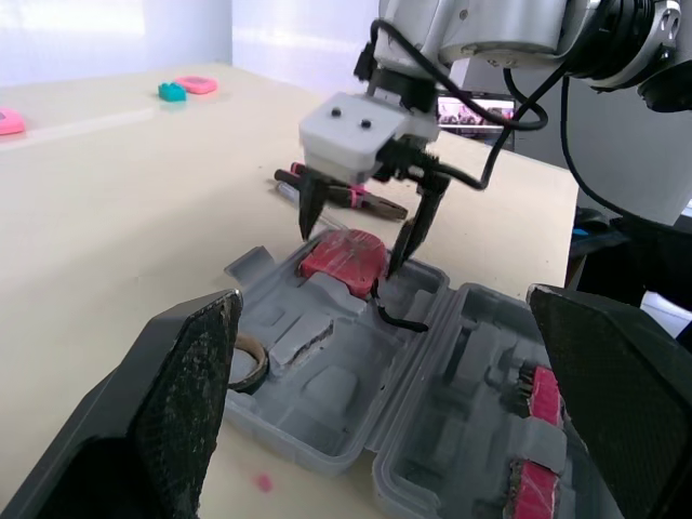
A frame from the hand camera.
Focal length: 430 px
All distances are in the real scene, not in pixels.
Distance from pixel (421, 297) to pixel (340, 421)?
~12.0 centimeters
which of pixel (167, 240) and pixel (293, 487) does the camera see from farther away
pixel (167, 240)
More than 40 centimeters between the camera and pixel (331, 317)? Answer yes or no.
no
From the camera, how far is pixel (340, 421)?
~22.2 centimeters
camera to pixel (421, 297) distance pls
~31.0 centimeters
How far into the scene is pixel (519, 318), counting from the camera?
~30.3 centimeters
